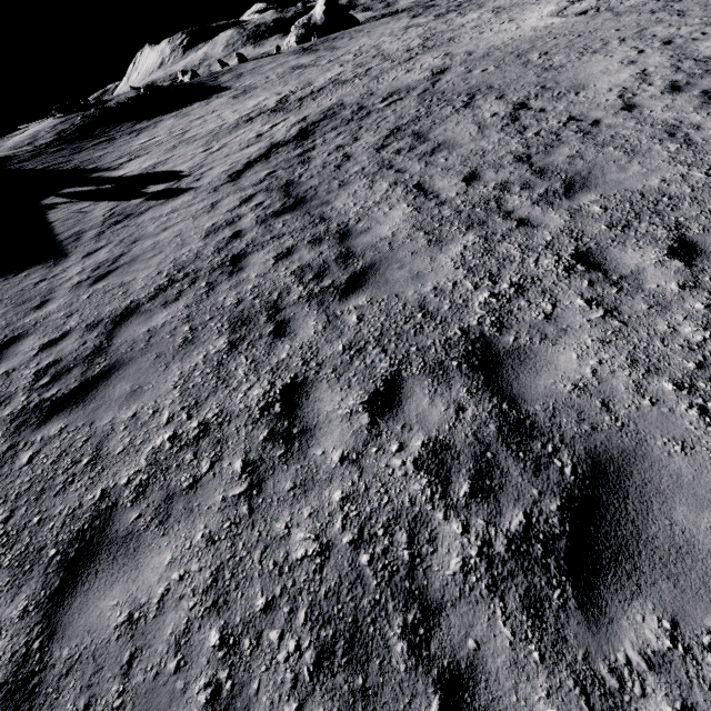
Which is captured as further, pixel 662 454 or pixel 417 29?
pixel 417 29

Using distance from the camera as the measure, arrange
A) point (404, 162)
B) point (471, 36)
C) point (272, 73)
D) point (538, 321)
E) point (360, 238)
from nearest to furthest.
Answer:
1. point (538, 321)
2. point (360, 238)
3. point (404, 162)
4. point (471, 36)
5. point (272, 73)

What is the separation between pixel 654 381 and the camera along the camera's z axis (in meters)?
3.19

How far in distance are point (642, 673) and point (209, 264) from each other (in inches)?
297

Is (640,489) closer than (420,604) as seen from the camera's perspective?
No

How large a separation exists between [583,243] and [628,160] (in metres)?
2.84

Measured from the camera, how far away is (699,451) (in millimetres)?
2707

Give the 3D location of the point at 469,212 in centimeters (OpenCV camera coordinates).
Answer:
(200, -251, 624)

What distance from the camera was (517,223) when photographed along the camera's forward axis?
562 cm

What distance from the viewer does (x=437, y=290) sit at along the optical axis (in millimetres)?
4879

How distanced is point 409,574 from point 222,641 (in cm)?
133

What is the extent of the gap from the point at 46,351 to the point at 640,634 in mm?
7770

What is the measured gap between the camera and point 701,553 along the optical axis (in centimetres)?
227

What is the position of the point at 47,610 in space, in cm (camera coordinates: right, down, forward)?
(-239, 198, 275)

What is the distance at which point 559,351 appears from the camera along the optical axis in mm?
3674

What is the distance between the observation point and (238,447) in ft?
11.7

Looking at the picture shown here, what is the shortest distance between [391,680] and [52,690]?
2267mm

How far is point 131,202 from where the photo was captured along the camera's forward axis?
12.0 metres

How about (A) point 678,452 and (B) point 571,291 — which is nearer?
(A) point 678,452

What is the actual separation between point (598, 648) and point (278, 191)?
33.7 ft

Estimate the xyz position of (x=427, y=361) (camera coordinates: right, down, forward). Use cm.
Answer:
(79, 7, 394)

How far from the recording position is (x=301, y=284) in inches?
224

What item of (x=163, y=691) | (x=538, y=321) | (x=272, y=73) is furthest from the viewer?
(x=272, y=73)
